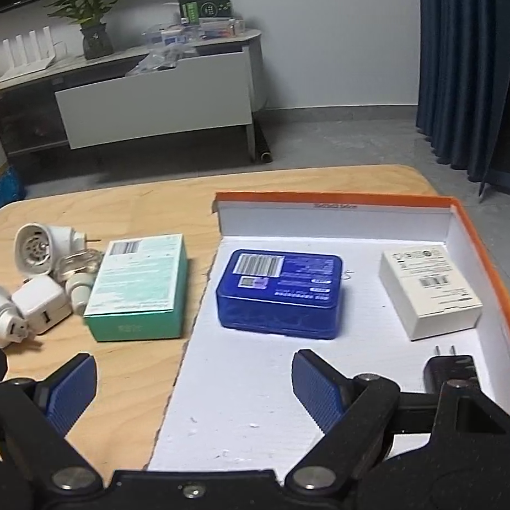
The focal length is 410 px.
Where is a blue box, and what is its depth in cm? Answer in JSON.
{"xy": [278, 295], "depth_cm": 27.3}
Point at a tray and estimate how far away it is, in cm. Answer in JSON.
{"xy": [491, 315], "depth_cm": 22.8}
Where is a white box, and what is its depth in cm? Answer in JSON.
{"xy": [431, 289], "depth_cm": 25.9}
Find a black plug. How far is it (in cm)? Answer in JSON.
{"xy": [450, 366], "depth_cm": 21.0}
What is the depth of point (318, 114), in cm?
158.4
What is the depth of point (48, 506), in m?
0.049
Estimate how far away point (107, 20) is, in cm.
139.3
